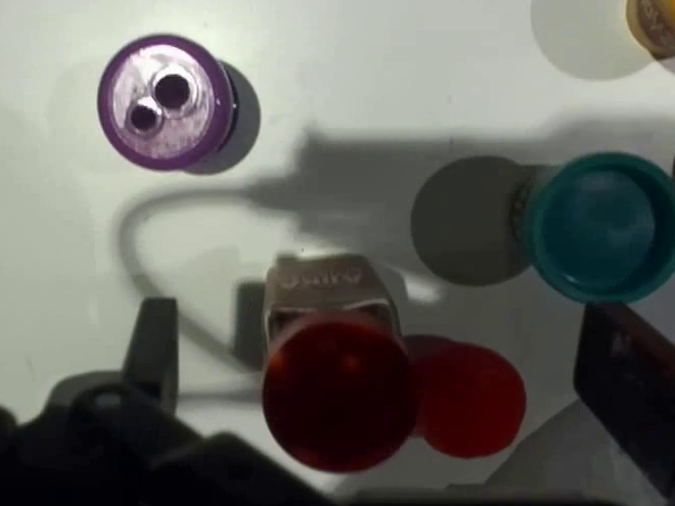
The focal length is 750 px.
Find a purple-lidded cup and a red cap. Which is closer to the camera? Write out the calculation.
Purple-lidded cup: at (166, 98), depth ≈ 24.7 cm
Red cap: at (339, 374), depth ≈ 20.3 cm
Compare the depths: 20.3 < 24.7
Answer: red cap
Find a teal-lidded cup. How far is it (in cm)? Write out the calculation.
Position in the image: (597, 214)
Endpoints: (570, 161), (638, 298)
Apparent size = √((638 − 570)² + (298 − 161)²) = 153 px
Real size ≈ 5.1 cm
Depth = focal length × real size / apparent size = 750 × 5.1 / 153 = 25.0 cm
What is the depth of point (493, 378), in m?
0.28
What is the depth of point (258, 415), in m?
0.32
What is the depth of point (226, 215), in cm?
30.8
